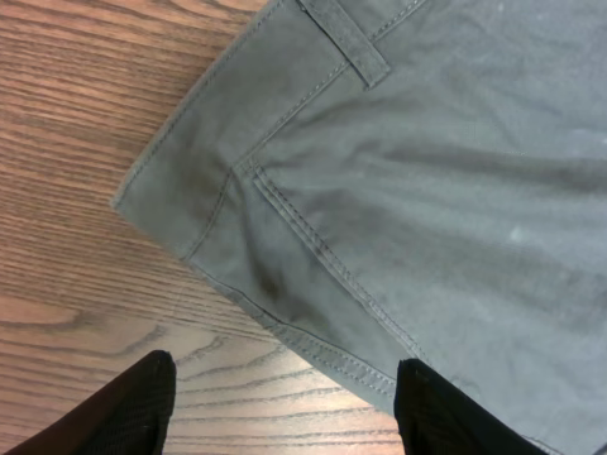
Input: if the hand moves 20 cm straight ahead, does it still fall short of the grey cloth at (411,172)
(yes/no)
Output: No
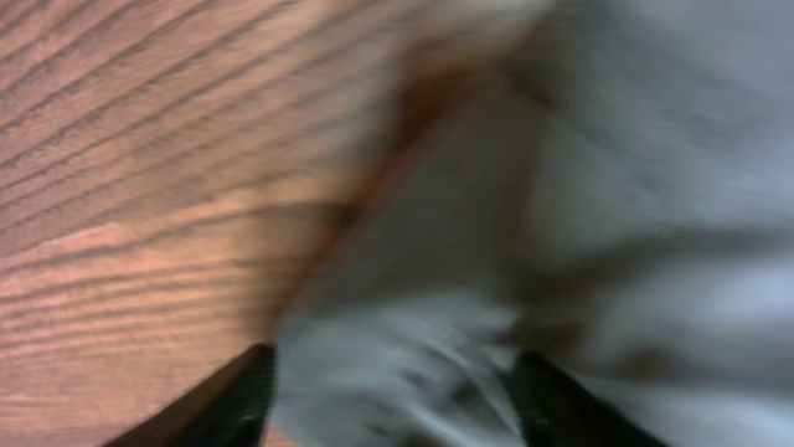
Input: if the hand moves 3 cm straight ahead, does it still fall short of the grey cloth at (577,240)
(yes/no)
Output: No
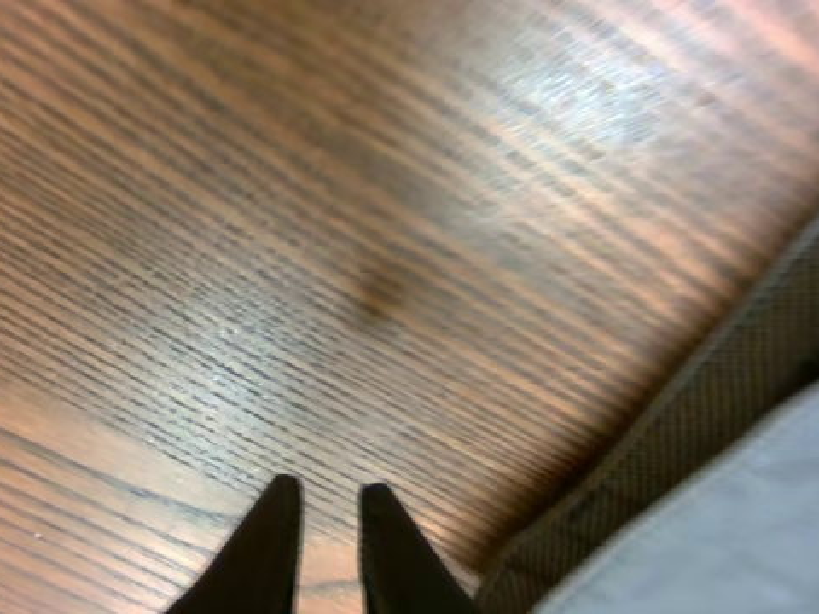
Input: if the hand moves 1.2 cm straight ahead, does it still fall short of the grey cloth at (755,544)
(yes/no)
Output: Yes
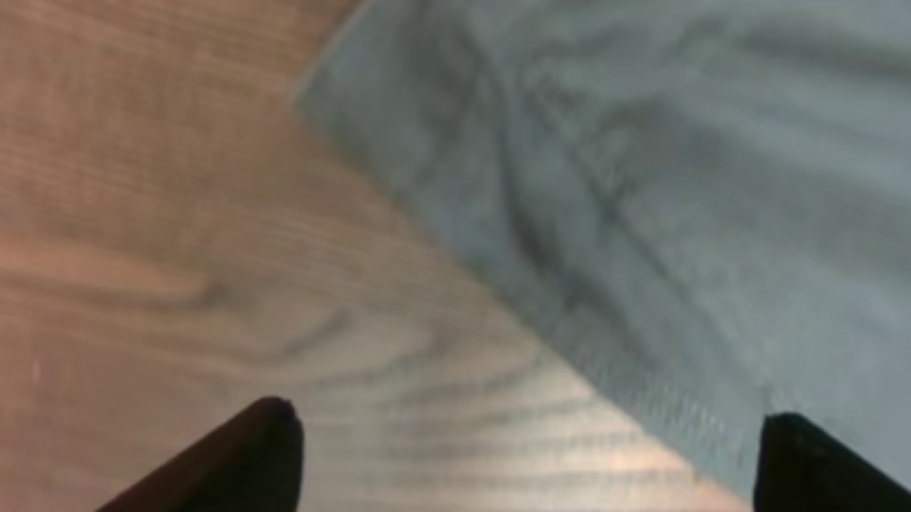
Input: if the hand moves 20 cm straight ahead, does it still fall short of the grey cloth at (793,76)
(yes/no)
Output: No
